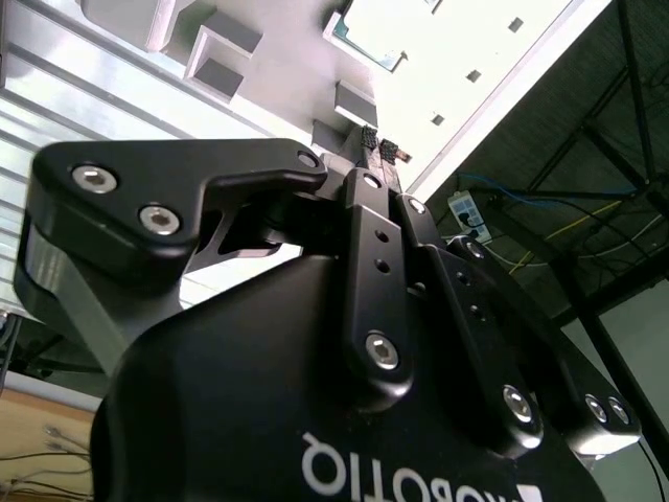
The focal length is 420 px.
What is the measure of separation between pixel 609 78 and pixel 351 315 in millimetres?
1258

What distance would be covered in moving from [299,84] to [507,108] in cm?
15.7

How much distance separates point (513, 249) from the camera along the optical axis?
56.11 inches

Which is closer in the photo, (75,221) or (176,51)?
(75,221)

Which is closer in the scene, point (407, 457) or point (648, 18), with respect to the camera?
point (407, 457)

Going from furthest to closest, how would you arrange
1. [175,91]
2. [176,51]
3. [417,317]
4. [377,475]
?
[175,91]
[176,51]
[417,317]
[377,475]

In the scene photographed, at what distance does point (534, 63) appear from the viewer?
0.290 metres

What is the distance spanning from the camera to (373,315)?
0.078 metres

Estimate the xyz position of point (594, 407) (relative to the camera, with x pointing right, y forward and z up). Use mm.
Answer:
(60, 94, -36)

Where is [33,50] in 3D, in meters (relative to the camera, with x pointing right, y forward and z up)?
(-0.214, 0.294, 0.143)

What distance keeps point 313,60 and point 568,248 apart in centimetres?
139.0

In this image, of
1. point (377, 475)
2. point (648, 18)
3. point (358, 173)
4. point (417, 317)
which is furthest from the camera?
point (648, 18)

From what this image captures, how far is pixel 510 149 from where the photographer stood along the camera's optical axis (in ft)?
3.825

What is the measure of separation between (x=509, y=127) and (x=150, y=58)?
104.9 cm

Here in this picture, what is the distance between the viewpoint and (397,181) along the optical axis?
150 mm

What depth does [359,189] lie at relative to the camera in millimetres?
117

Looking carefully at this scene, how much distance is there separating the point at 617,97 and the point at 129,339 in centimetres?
132.7

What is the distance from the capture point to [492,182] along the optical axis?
1.241 m

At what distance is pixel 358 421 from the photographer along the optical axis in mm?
67

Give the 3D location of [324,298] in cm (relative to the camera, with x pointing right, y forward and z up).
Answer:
(-0.2, 8.6, -1.0)

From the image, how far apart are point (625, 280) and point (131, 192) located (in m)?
1.369

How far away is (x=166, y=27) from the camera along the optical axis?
154 millimetres

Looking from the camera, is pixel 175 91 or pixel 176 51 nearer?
pixel 176 51
